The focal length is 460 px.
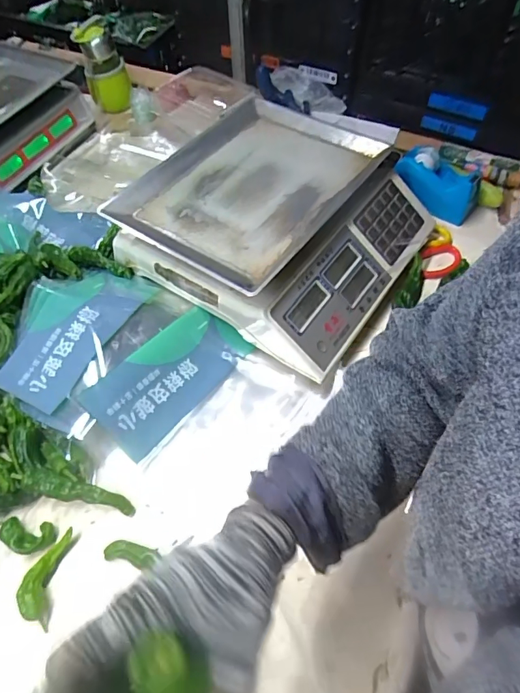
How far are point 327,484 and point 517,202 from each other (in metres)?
0.689

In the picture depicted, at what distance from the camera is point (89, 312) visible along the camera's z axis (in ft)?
1.863

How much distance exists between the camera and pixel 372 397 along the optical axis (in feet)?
1.109

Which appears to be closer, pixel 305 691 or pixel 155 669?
pixel 155 669

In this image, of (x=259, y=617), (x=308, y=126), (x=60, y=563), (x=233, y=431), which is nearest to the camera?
(x=259, y=617)

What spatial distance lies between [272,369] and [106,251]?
0.307m

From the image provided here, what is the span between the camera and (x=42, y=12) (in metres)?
1.098

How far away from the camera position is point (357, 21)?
0.779 m

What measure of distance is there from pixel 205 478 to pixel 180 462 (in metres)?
0.036

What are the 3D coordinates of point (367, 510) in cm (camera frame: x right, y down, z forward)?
(7.1, 10.8, 29.9)

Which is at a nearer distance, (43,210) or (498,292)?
(498,292)

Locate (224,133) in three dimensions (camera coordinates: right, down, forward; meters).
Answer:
(-0.055, -0.329, 0.710)

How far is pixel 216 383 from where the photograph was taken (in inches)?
23.54

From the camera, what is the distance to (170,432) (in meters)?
0.543

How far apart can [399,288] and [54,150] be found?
648 mm

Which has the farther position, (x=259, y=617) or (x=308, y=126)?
(x=308, y=126)

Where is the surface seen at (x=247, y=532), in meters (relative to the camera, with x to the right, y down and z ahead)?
(-0.007, 0.110, 0.269)

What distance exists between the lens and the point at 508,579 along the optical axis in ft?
0.624

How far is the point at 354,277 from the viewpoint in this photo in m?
0.612

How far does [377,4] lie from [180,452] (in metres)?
0.777

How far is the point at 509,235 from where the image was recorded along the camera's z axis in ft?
0.809

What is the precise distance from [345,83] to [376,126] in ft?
0.388

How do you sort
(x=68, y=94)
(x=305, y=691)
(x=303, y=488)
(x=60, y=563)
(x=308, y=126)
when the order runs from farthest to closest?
(x=68, y=94) > (x=308, y=126) > (x=60, y=563) > (x=305, y=691) > (x=303, y=488)
